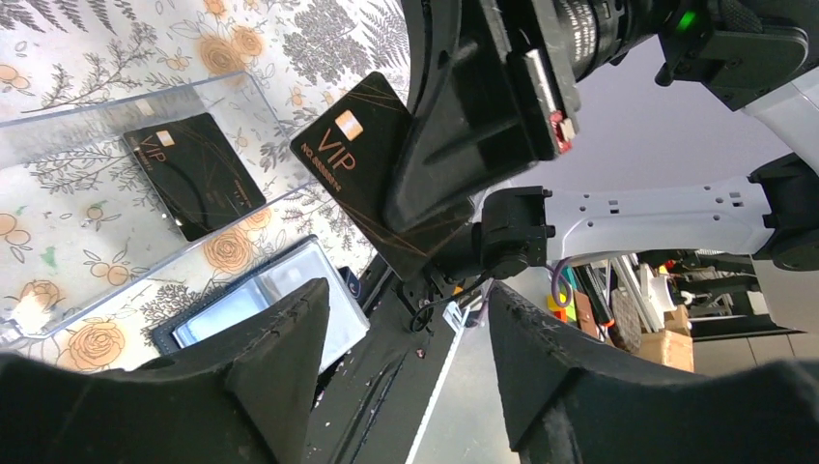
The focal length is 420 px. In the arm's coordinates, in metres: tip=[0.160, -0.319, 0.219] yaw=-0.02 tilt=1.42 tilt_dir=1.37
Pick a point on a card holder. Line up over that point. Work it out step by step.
Card holder: at (240, 300)
Spot straight below the gripper: (171, 358)
Gap right in the image ≈ 0.035 m
Gap up in the image ≈ 0.046 m
Image right, in the arm's axes = (cos(yaw), sin(yaw)) = (cos(-0.02), sin(-0.02)) = (1.000, -0.020)
Image up, in the arm's axes = (-sin(yaw), cos(yaw)) = (0.020, 1.000)
Move = gap right × image right + gap up × image up = 0.035 × (1.000, -0.020) + 0.046 × (0.020, 1.000) = (0.036, 0.045) m
Target = tip + move = (0.160, -0.319) + (0.036, 0.045) = (0.196, -0.274) m
Length of the move = √(0.036² + 0.045²) = 0.058 m
Lined up to begin with (within 0.02 m)? 0.058 ≥ 0.02, so no
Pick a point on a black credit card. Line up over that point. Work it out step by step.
Black credit card: at (209, 192)
Spot straight below the gripper: (171, 358)
Gap right in the image ≈ -0.005 m, ignoring height (the point only appears right of the landing spot because of the viewpoint)
Gap up in the image ≈ 0.121 m
Image right, in the arm's axes = (cos(yaw), sin(yaw)) = (cos(-0.02), sin(-0.02)) = (1.000, -0.020)
Image up, in the arm's axes = (-sin(yaw), cos(yaw)) = (0.020, 1.000)
Move = gap right × image right + gap up × image up = -0.005 × (1.000, -0.020) + 0.121 × (0.020, 1.000) = (-0.003, 0.121) m
Target = tip + move = (0.160, -0.319) + (-0.003, 0.121) = (0.157, -0.198) m
Length of the move = √((-0.003)² + 0.121²) = 0.121 m
Lined up to begin with (within 0.02 m)? 0.121 ≥ 0.02, so no
